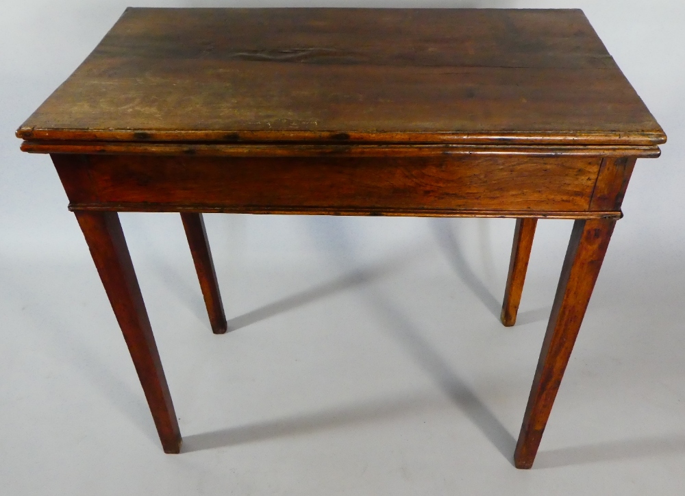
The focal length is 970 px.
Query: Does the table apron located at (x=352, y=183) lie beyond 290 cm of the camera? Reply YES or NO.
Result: NO
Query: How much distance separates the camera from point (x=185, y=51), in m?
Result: ~1.546 m
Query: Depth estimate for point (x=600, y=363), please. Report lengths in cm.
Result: ~192.6 cm
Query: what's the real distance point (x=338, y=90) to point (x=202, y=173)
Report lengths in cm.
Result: ~23.2 cm
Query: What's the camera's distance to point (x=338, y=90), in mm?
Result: ~1416 mm
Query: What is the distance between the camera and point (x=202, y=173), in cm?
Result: ~137.8 cm
